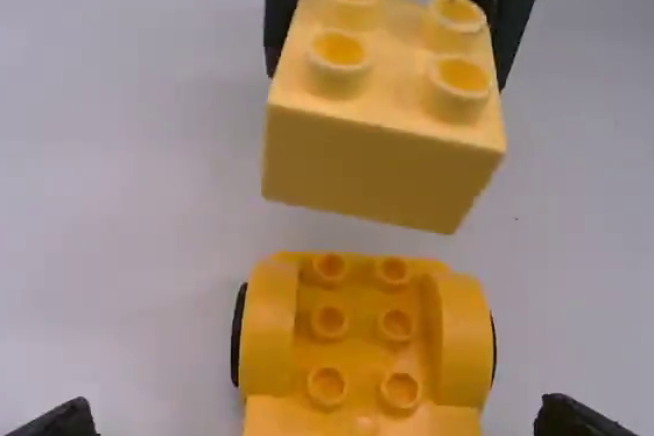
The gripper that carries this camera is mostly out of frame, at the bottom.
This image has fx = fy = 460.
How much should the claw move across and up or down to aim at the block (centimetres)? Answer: 0.8 to the right / 6.3 up
